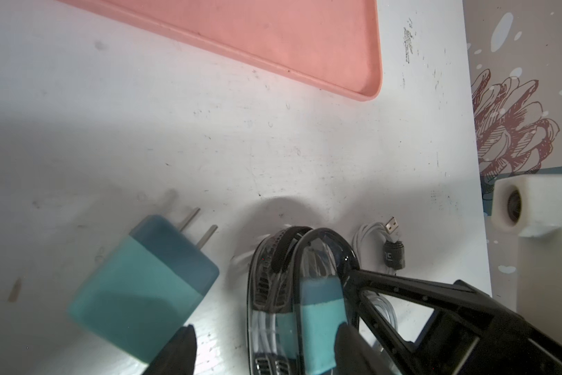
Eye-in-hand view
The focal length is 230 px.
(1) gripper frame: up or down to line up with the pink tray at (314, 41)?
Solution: up
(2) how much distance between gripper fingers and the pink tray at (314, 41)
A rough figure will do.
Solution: about 21cm
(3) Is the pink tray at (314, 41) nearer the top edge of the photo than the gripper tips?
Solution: yes
